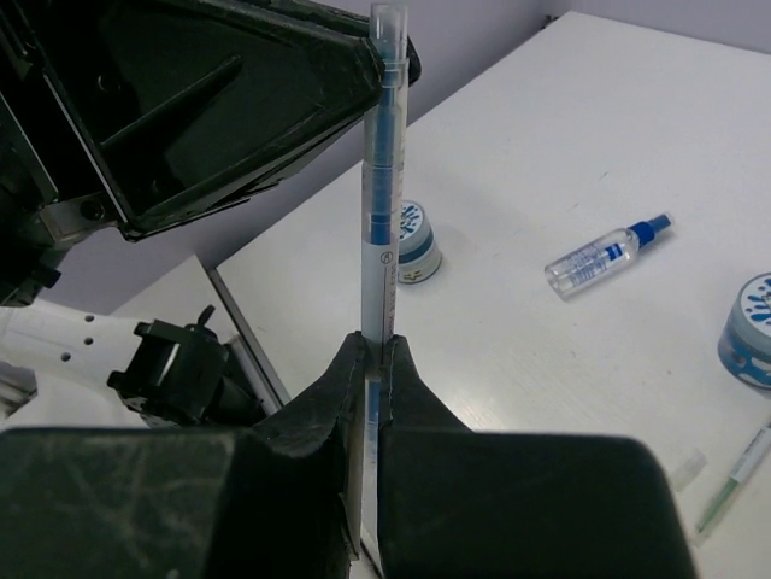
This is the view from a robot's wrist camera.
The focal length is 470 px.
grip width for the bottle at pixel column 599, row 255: 3.6 cm
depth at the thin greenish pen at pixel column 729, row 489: 33.3 cm
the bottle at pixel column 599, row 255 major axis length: 13.2 cm
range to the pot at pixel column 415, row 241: 49.2 cm
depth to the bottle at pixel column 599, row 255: 44.9 cm
